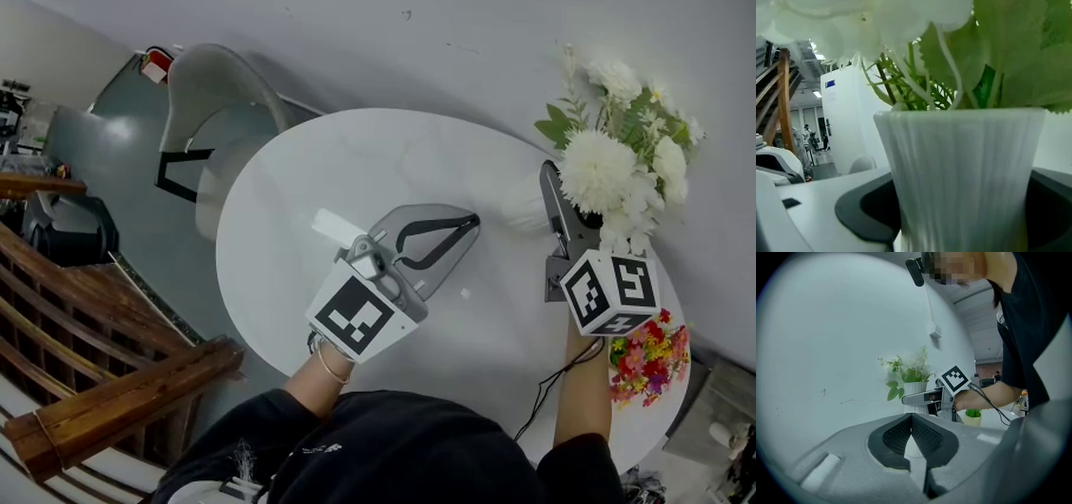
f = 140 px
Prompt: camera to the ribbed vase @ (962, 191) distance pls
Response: ~2.8 inches.

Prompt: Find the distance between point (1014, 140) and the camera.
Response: ~2.3 inches.

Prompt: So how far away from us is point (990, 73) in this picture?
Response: ~2.7 inches.

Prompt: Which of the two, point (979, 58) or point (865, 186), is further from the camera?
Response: Point (865, 186).

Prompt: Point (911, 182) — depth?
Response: ~3.3 inches.

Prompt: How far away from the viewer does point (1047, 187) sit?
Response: ~2.3 inches.

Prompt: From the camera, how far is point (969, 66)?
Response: ~2.9 inches.

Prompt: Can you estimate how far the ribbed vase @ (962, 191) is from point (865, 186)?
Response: ~2.3 inches.

